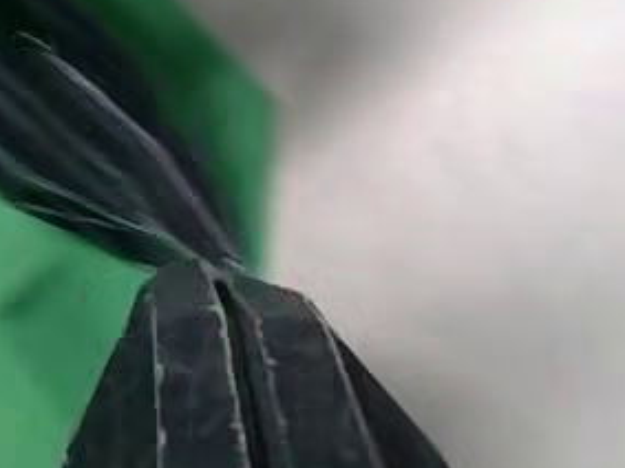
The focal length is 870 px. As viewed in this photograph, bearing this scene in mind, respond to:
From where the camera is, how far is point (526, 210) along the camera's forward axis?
15.3 cm

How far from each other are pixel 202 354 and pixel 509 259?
0.09m

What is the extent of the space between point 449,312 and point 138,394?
8.5cm

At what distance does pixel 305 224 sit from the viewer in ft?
0.49

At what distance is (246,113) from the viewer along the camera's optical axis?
15.9cm

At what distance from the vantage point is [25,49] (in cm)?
12.4

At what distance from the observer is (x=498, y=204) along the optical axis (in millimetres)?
154

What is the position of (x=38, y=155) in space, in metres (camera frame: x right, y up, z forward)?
(-0.041, 0.012, 0.124)

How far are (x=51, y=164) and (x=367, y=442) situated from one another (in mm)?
76

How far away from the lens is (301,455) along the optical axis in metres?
0.07

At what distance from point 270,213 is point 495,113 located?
0.04 metres

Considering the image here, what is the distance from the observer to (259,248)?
0.483ft

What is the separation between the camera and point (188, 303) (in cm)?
7.8

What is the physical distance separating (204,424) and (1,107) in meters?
0.07

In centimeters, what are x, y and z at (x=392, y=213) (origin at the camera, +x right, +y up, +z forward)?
(1.3, 0.4, 15.2)

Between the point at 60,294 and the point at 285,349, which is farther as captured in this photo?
the point at 60,294

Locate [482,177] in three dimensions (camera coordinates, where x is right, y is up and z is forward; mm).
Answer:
(29, 10, 155)

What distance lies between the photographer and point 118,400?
6.8 cm

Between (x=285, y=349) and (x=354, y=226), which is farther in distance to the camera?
(x=354, y=226)
